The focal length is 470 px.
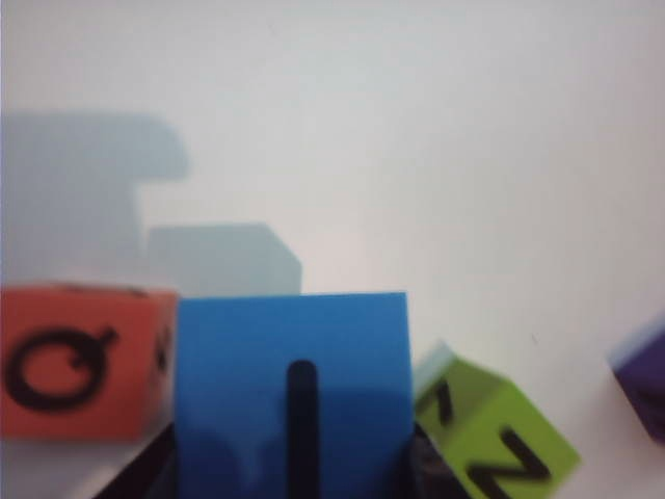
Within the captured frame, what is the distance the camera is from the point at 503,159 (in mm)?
250

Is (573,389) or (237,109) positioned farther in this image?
(573,389)

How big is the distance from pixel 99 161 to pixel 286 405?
0.162 metres

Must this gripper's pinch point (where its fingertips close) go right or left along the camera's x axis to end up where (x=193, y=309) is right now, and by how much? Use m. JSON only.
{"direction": "left", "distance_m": 0.022}

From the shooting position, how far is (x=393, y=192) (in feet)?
0.777

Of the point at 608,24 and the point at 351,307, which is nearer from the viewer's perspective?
the point at 351,307

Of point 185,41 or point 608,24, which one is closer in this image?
point 185,41

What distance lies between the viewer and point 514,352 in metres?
0.249

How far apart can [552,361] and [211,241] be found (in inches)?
7.37

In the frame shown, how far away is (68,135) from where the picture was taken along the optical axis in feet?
0.675

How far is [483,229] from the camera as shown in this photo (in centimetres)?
24.7

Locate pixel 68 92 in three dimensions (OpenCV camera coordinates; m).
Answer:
(-0.119, -0.069, 0.206)

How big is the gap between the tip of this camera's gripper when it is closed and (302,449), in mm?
4

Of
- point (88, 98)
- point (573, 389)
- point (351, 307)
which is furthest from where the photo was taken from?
point (573, 389)

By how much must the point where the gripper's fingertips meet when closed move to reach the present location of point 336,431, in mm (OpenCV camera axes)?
(8, -1, 3)

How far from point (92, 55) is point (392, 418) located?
0.204 m

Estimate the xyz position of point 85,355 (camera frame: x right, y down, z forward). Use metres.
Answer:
(-0.086, 0.035, 0.159)

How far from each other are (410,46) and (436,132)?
4.5 centimetres

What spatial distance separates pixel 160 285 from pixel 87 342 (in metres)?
0.055

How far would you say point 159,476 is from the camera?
3.13 inches

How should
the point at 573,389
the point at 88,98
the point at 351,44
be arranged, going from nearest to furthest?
the point at 88,98, the point at 351,44, the point at 573,389

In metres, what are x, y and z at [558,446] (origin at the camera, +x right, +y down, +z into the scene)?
(0.090, 0.081, 0.196)

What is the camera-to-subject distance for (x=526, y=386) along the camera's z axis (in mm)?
250

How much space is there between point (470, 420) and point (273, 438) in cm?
11.6

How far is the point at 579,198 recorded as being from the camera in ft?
0.850

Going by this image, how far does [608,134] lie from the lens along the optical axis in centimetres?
26.4

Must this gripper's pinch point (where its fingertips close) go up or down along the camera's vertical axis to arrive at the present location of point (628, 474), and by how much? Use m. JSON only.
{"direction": "down", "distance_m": 0.087}
